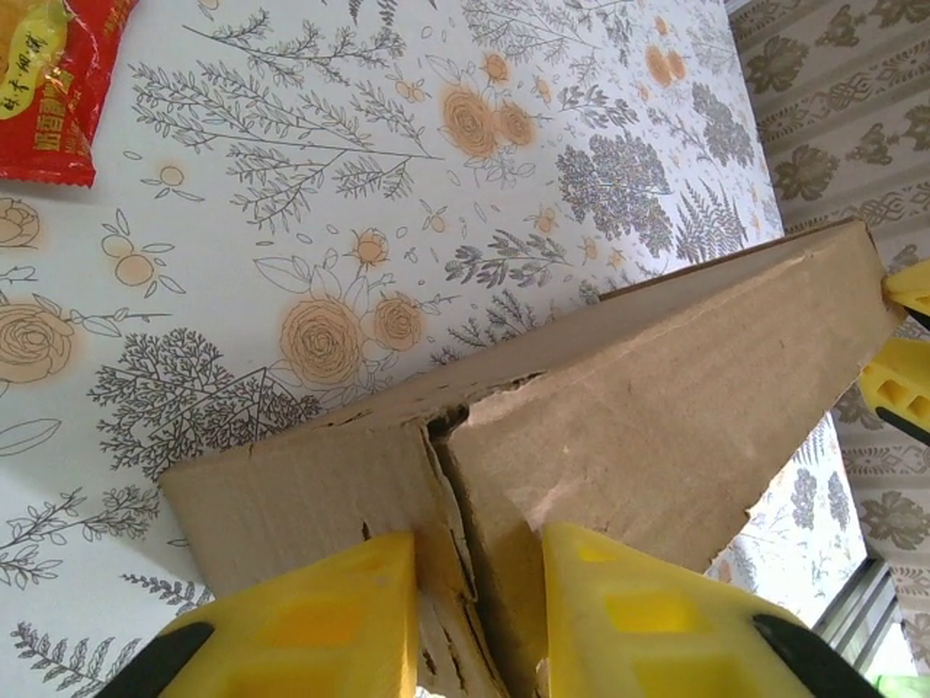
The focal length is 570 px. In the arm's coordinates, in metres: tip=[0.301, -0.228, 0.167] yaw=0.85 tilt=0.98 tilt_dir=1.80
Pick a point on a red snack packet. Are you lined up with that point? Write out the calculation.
Red snack packet: pixel (60, 44)
Where the gripper would land if lowered vertically: (480, 557)
Offset right in the picture ≈ -0.073 m
Offset up in the picture ≈ 0.166 m
Picture right, in the arm's axes = (cos(yaw), sin(yaw)) = (cos(0.85), sin(0.85)) = (0.660, 0.751)
Picture up, in the arm's axes = (-sin(yaw), cos(yaw)) = (-0.751, 0.660)
Move = offset right · picture right + offset up · picture up = -0.073 · (0.660, 0.751) + 0.166 · (-0.751, 0.660) = (-0.173, 0.055) m
Target = tip + move = (0.301, -0.228) + (-0.173, 0.055) = (0.128, -0.173) m
Distance to move = √((-0.173)² + 0.055²) = 0.182 m
Lined up (within 0.02 m)? 0.182 ≥ 0.02, so no
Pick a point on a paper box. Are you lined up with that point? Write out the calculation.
Paper box: pixel (637, 420)
Where the gripper would land if lowered vertically: (480, 557)
Offset right in the picture ≈ 0.040 m
Offset up in the picture ≈ 0.026 m
Picture right, in the arm's axes = (cos(yaw), sin(yaw)) = (cos(0.85), sin(0.85)) = (0.660, 0.751)
Picture up, in the arm's axes = (-sin(yaw), cos(yaw)) = (-0.751, 0.660)
Move = offset right · picture right + offset up · picture up = 0.040 · (0.660, 0.751) + 0.026 · (-0.751, 0.660) = (0.007, 0.047) m
Target = tip + move = (0.301, -0.228) + (0.007, 0.047) = (0.308, -0.181) m
Distance to move = √(0.007² + 0.047²) = 0.048 m
Lined up (within 0.02 m)? 0.048 ≥ 0.02, so no
